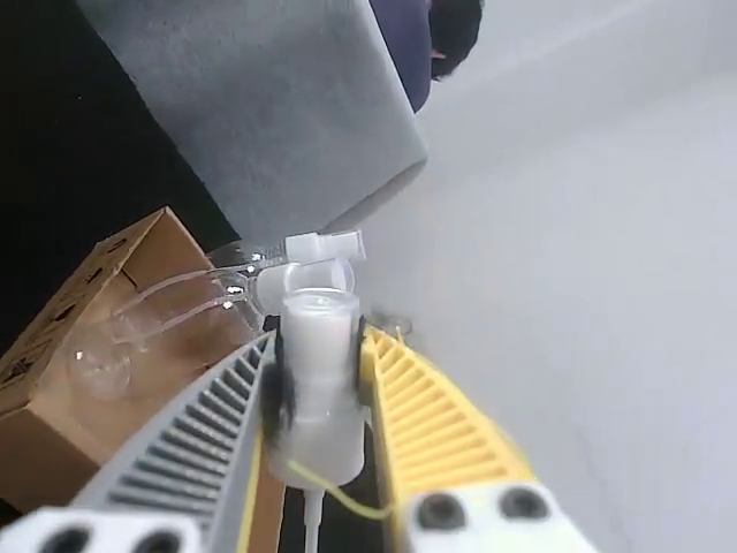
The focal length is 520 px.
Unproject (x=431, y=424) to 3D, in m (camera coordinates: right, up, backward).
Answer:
(0.014, -0.028, -0.096)

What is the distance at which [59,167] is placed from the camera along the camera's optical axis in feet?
1.062

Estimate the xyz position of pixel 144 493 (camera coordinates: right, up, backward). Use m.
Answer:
(-0.031, -0.033, -0.079)

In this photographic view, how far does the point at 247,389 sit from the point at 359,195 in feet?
1.529

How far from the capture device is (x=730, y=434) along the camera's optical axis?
26.07 inches

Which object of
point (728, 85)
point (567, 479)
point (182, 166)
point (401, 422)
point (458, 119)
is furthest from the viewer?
point (458, 119)

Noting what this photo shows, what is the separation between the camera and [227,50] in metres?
0.473

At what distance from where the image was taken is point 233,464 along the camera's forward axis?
8.8 cm

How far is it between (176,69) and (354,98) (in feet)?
0.545

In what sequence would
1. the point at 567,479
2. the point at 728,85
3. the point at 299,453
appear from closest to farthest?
the point at 299,453 < the point at 567,479 < the point at 728,85

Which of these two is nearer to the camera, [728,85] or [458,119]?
[728,85]

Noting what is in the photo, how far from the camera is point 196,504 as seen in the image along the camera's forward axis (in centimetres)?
8.0

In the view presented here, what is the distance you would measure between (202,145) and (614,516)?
67.0 cm

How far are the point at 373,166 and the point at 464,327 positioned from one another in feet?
1.633

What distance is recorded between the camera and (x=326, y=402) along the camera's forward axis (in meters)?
0.124

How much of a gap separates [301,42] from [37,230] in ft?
0.980

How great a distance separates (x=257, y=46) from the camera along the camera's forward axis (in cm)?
47.6

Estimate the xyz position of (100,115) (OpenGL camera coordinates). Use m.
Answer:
(-0.188, 0.116, -0.387)

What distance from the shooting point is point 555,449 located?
2.496 ft

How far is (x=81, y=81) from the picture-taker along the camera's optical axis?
1.248ft

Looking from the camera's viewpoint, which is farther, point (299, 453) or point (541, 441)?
point (541, 441)

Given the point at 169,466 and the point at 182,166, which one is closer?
the point at 169,466

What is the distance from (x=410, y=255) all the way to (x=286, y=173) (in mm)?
635
